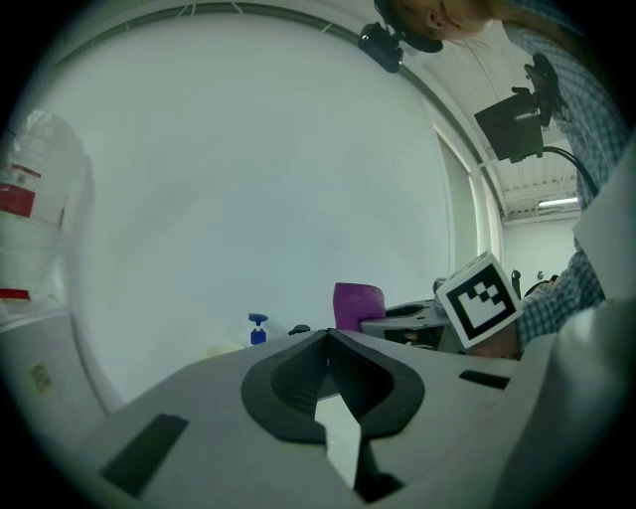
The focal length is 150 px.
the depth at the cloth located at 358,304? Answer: 219 mm, roughly.
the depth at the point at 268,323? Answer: 326 mm, roughly.
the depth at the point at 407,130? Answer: 637 mm, roughly.
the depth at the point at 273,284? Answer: 337 mm, roughly.
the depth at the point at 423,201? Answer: 611 mm, roughly.
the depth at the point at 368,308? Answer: 216 mm, roughly.
